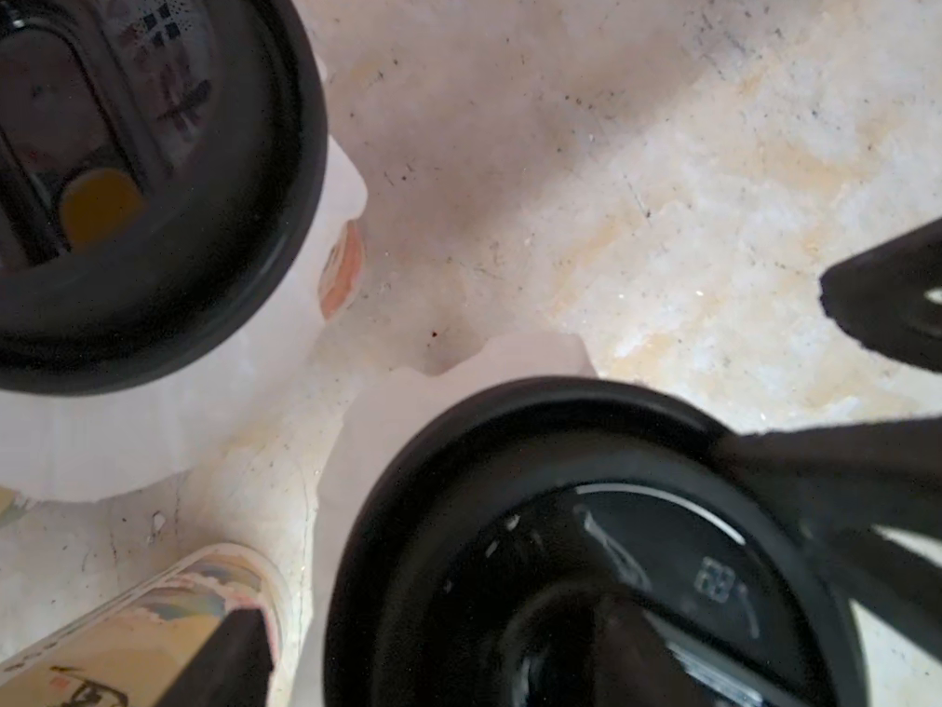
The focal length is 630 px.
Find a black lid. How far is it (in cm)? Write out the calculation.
Location: (557, 496)
Edges: (330, 618), (843, 607)
Size in the image = √((843 - 330)² + (618 - 607)²) = 513 px
Physical size ≈ 8.0 cm
Distance = focal length × physical size / size in the image = 630 × 8.0 / 513 = 9.8 cm
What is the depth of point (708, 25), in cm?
29.3
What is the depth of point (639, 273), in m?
0.28
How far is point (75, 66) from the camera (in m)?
0.10
